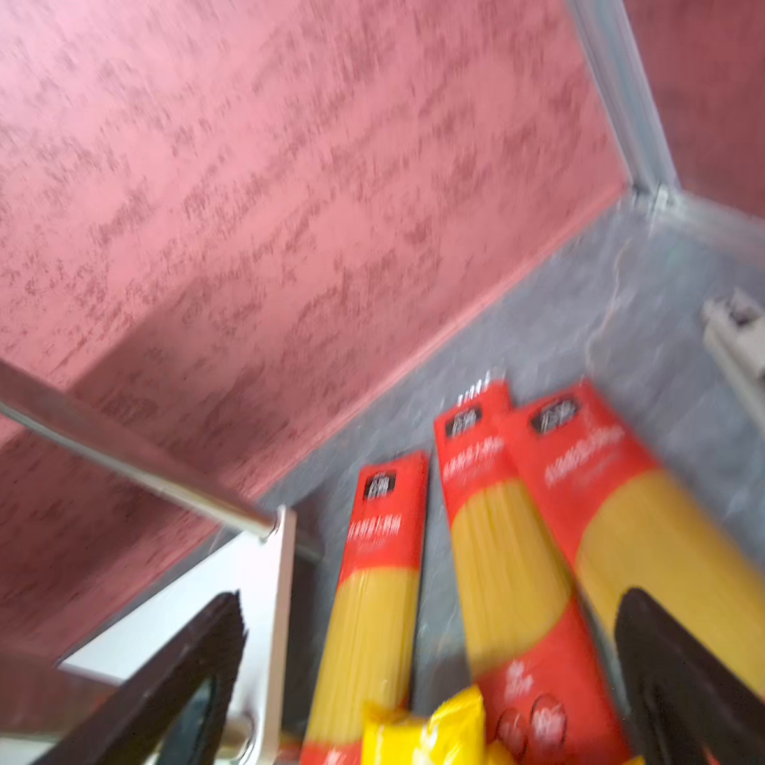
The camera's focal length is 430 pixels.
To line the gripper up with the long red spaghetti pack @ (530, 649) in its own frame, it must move 17.3 cm down.
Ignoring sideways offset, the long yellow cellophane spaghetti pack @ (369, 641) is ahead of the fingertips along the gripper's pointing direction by 14.8 cm.
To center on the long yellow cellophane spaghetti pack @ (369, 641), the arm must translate left.
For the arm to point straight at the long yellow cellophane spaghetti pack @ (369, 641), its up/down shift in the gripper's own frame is 23.7 cm down.
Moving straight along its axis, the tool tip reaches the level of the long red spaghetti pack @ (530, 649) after 10.1 cm.
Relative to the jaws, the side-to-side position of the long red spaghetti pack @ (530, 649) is 6.8 cm to the right.
